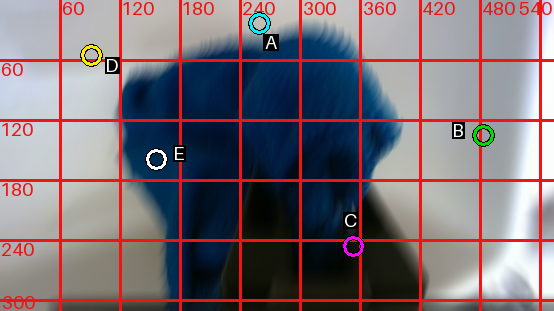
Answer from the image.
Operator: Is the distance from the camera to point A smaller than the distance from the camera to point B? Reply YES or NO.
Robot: YES
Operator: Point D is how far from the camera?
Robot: approx. 0.176 m
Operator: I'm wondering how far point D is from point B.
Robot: approx. 0.314 m
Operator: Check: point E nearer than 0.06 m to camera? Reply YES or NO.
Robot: NO
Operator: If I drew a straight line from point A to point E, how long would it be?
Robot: approx. 0.118 m
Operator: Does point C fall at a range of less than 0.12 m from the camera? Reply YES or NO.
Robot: YES
